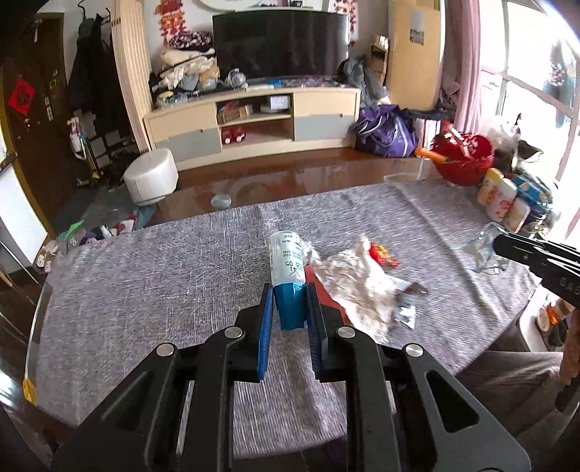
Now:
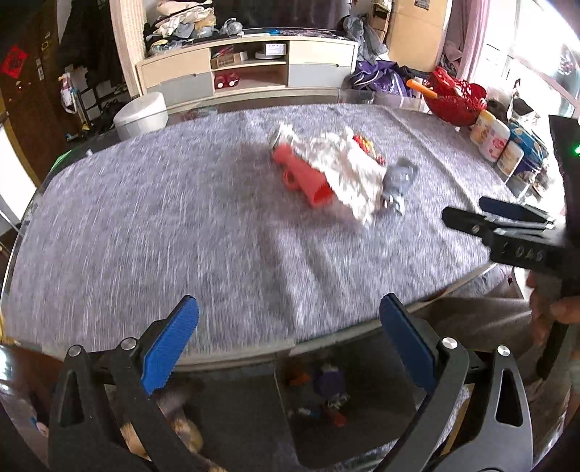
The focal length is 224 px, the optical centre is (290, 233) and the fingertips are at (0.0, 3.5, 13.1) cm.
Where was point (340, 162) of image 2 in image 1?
[358, 290]
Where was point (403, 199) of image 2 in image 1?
[413, 309]
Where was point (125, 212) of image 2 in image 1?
[156, 325]
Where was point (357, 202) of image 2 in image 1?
[373, 328]
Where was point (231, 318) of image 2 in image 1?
[272, 429]
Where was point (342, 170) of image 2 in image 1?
[359, 299]
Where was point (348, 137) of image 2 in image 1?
[364, 253]
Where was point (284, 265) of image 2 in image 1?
[311, 388]
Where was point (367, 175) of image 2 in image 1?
[382, 300]
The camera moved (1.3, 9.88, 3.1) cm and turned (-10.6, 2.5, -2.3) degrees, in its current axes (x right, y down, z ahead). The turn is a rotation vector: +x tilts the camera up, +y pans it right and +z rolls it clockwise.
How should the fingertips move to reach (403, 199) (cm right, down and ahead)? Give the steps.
Match in image 1: (413, 309)
Lens distortion: too large to triangulate
Estimated depth ~ 24.0 cm
Right of the camera ~ 13.4 cm
Down from the camera ~ -4.1 cm
From the fingertips = (right, down, depth) - fingertips = (13.4, -4.1, 24.0) - (0.0, 3.5, 13.1) = (13.4, -7.6, 10.9) cm
Would closing now pinch that exact spot? no
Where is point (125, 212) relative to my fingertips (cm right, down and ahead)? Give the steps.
Match in image 1: (156, 325)
Lens distortion: too large to triangulate
Estimated depth ~ 22.8 cm
Right of the camera ~ -21.2 cm
Down from the camera ~ -2.8 cm
From the fingertips = (right, down, depth) - fingertips = (-21.2, -2.8, 22.8) - (0.0, 3.5, 13.1) = (-21.2, -6.3, 9.7) cm
Would closing now pinch that exact spot? no
